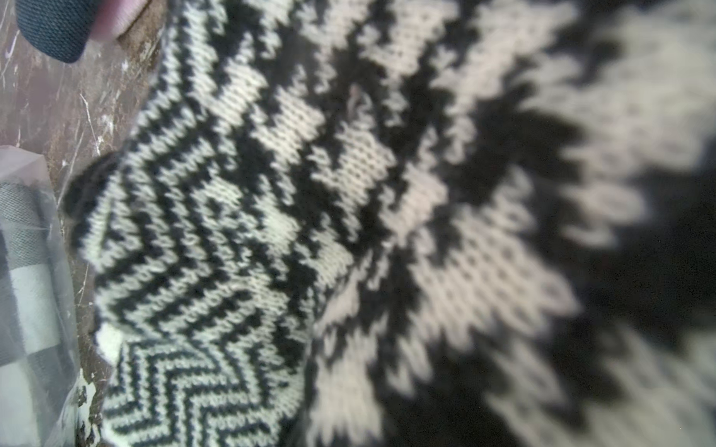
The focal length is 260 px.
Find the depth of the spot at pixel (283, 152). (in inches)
2.5 in
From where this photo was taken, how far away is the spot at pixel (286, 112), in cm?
6.3 cm
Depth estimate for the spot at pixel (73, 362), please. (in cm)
24.4 cm
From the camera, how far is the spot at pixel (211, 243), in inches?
2.9 in
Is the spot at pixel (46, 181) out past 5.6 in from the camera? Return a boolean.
true
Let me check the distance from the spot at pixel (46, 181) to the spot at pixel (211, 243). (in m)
0.317 m
